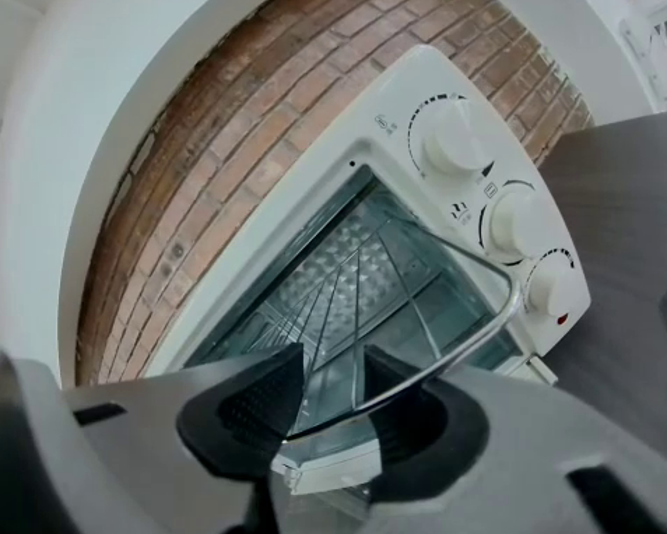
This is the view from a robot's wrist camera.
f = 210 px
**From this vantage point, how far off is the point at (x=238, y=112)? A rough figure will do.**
34 cm

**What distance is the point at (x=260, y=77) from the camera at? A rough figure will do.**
32 cm

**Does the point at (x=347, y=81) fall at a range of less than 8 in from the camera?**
no

